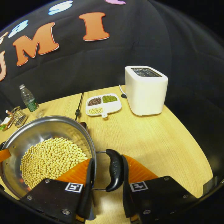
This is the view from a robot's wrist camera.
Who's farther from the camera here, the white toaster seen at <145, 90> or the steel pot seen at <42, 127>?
white toaster
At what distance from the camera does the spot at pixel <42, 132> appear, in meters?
0.22
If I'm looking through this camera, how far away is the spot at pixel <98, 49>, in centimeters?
47
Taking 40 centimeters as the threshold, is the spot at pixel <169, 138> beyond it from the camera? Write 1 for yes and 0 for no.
0
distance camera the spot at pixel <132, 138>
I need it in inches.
11
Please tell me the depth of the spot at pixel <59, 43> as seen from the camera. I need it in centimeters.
39
